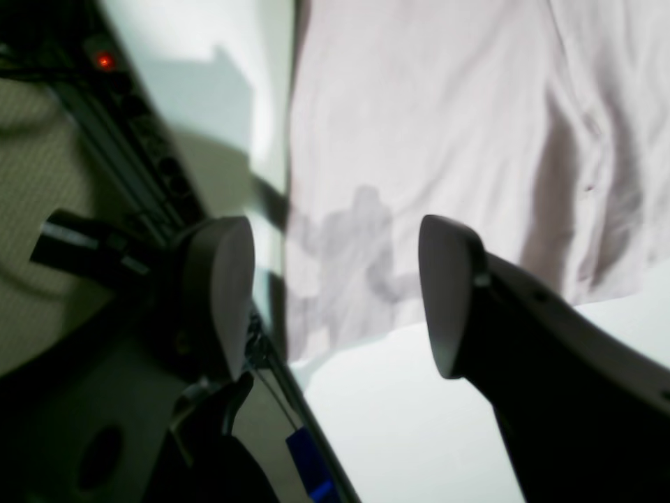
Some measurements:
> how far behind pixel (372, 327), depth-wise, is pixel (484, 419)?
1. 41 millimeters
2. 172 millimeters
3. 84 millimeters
3
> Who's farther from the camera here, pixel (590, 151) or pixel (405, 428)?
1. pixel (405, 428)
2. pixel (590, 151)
1
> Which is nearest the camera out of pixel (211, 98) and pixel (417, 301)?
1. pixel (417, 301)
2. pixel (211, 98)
2
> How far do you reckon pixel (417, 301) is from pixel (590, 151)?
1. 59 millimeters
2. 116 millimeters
2
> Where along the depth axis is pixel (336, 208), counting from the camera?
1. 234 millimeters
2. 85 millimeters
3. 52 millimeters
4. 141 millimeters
4
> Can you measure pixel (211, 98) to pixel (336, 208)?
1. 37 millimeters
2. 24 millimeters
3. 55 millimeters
3
